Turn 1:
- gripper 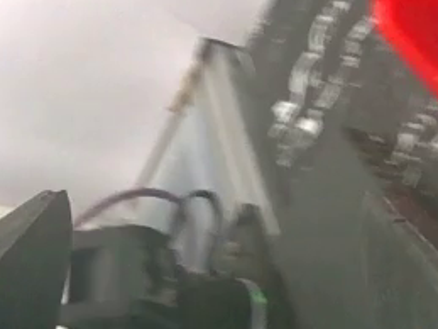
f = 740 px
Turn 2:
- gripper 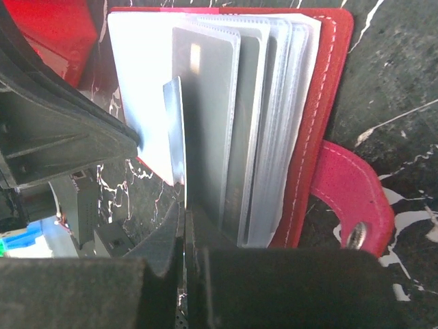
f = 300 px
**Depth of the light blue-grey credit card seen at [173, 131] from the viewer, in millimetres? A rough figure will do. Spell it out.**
One hundred sixty-one millimetres

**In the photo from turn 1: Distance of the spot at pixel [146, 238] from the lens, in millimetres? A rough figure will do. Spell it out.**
Four hundred ninety-eight millimetres

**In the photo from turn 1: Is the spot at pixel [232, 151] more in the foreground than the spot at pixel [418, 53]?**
No

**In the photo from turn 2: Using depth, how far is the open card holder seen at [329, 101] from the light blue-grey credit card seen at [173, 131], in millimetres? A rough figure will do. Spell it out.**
Eighty-five millimetres

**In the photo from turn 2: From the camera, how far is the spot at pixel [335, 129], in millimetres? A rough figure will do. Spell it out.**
One hundred six millimetres

